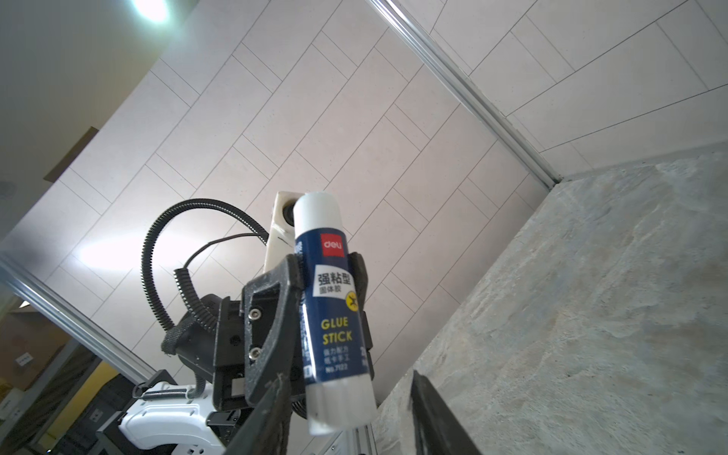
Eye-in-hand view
Operator: I'm wondering whether the blue glue stick @ (x=331, y=307) is less wide than 5 centimetres.
Robot: Yes.
